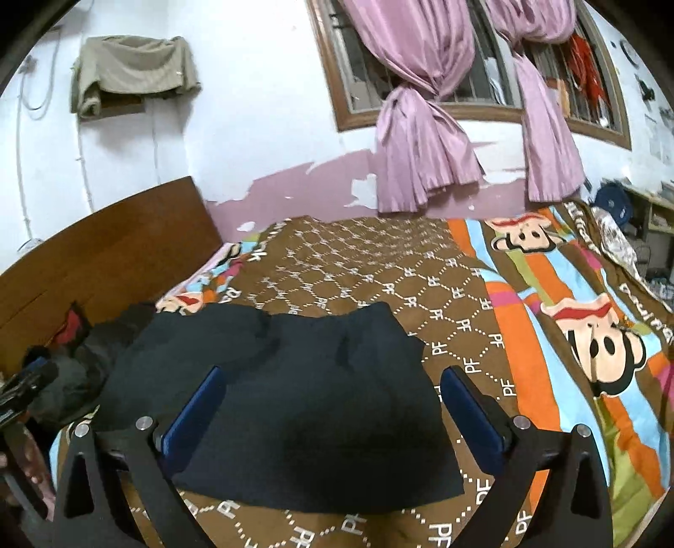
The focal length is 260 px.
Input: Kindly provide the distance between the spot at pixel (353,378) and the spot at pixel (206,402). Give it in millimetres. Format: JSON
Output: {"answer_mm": 224}
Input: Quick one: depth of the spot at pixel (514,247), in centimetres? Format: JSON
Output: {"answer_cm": 71.9}
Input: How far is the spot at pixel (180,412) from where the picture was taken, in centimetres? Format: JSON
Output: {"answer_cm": 7.2}
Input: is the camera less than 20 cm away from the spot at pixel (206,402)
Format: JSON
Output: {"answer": true}
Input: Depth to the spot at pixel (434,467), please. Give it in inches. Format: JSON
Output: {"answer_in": 8.1}
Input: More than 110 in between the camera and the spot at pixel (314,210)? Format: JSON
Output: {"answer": false}
